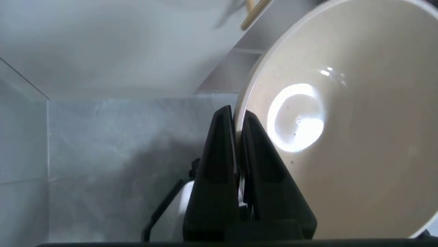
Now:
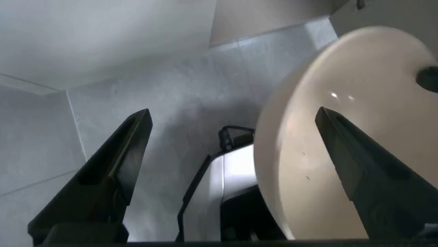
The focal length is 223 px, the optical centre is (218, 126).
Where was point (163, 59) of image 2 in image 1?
[154, 94]
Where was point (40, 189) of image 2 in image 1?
[14, 190]
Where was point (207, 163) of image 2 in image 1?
[180, 186]
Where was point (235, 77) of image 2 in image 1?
[204, 121]
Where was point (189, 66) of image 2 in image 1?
[169, 104]
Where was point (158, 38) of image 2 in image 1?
[162, 80]
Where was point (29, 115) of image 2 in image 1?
[20, 117]
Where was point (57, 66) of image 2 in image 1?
[70, 82]
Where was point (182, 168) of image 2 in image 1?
[144, 193]
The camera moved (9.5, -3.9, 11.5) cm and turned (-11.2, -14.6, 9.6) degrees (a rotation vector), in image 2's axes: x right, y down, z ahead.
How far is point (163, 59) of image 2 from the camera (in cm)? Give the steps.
In image 1: (154, 94)
Lens distortion: small
Corrected for the turn = (154, 94) rotated by (11.2, 14.6, -9.6) degrees = (203, 57)
Disparity in x = 203 - 163 = 40 px
Pixels from centre = 203 - 218 = -15 px
Depth = (focal length * move right - pixels from centre * move ahead) / disparity = (223 * 9.5 - (-15) * 11.5) / 40 = (2118.5 - (-172.5)) / 40 = 2291 / 40 = 57.3 cm
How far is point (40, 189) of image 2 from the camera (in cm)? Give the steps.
In image 1: (14, 190)
Lens distortion: small
Corrected for the turn = (14, 190) rotated by (11.2, 14.6, -9.6) degrees = (113, 161)
Disparity in x = 113 - 40 = 73 px
Pixels from centre = 113 - 218 = -105 px
Depth = (focal length * move right - pixels from centre * move ahead) / disparity = (223 * 9.5 - (-105) * 11.5) / 73 = (2118.5 - (-1207.5)) / 73 = 3326 / 73 = 45.6 cm
